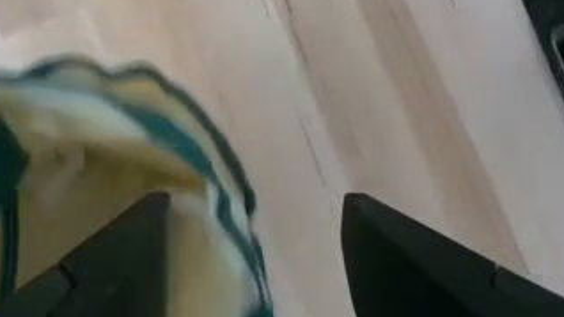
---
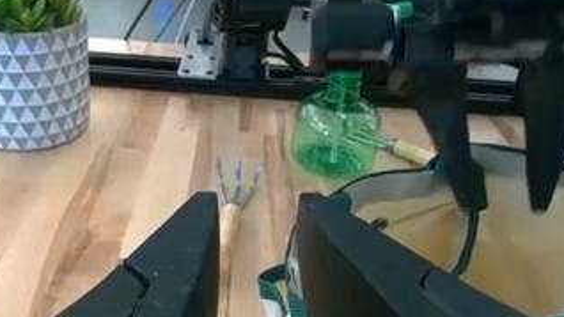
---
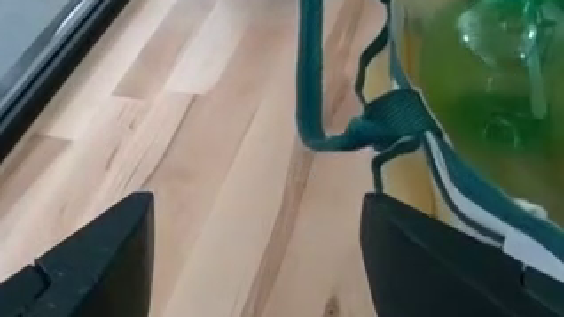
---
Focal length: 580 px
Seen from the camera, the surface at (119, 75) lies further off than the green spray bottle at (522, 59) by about 206 mm.
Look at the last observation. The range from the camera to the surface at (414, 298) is 90 mm.
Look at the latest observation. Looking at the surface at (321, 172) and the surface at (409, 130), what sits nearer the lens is the surface at (409, 130).
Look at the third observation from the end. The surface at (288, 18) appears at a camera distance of 298 mm.
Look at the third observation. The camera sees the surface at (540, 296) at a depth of 72 mm.
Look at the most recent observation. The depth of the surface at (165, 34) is 517 mm.
